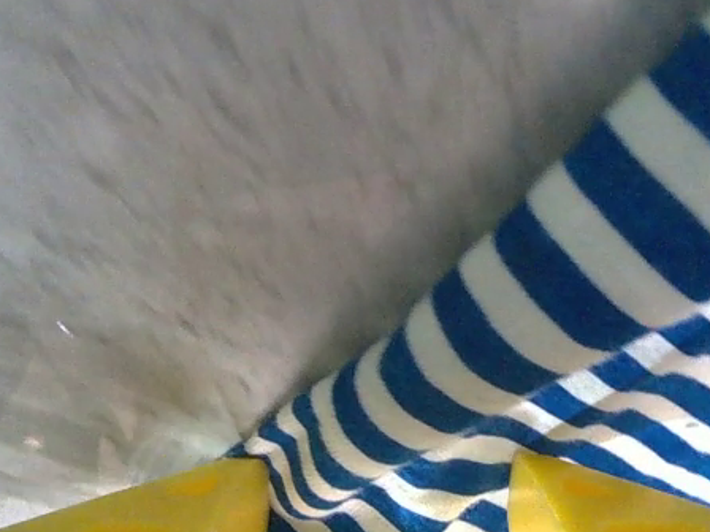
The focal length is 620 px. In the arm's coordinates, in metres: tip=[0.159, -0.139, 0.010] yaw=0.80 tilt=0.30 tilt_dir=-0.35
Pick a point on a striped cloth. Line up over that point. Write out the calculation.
Striped cloth: pixel (677, 269)
Where the gripper would land: (385, 489)
Offset right in the picture ≈ 0.027 m
Offset up in the picture ≈ 0.048 m
Picture right, in the arm's axes = (cos(yaw), sin(yaw)) = (cos(0.80), sin(0.80)) = (0.697, 0.717)
Picture up, in the arm's axes = (-sin(yaw), cos(yaw)) = (-0.717, 0.697)
Move = offset right * picture right + offset up * picture up = 0.027 * (0.697, 0.717) + 0.048 * (-0.717, 0.697) = (-0.016, 0.053) m
Target = tip + move = (0.159, -0.139) + (-0.016, 0.053) = (0.143, -0.086) m
Length of the move = sqrt((-0.016)^2 + 0.053^2) = 0.055 m
Lined up before moving (within 0.02 m)? 0.055 >= 0.02, so no
